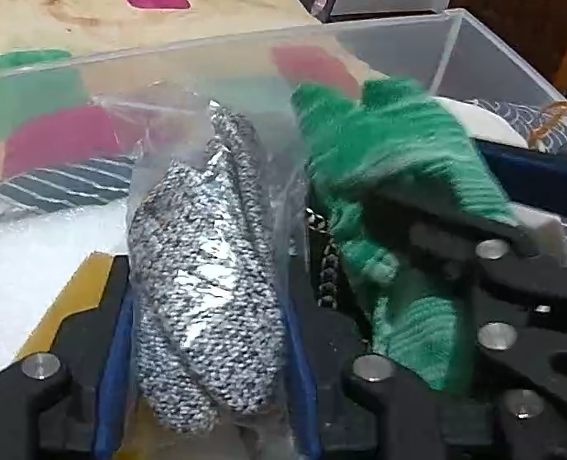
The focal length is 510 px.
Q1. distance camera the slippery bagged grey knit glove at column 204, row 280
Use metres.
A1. 0.097 metres.

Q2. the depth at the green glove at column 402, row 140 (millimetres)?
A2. Maybe 146 millimetres.

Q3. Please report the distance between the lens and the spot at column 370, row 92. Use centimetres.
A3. Its depth is about 15.6 centimetres.

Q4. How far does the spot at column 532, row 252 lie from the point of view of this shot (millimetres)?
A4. Maybe 110 millimetres.

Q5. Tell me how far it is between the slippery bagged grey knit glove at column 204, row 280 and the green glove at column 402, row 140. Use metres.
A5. Somewhere around 0.078 metres.

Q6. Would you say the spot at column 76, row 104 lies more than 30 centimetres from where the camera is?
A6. No.

